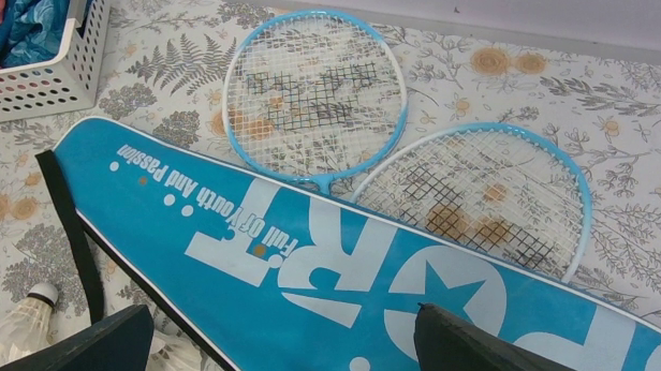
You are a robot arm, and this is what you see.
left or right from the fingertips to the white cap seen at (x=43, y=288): Left.
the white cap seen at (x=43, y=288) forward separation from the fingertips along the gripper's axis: 184 millimetres.
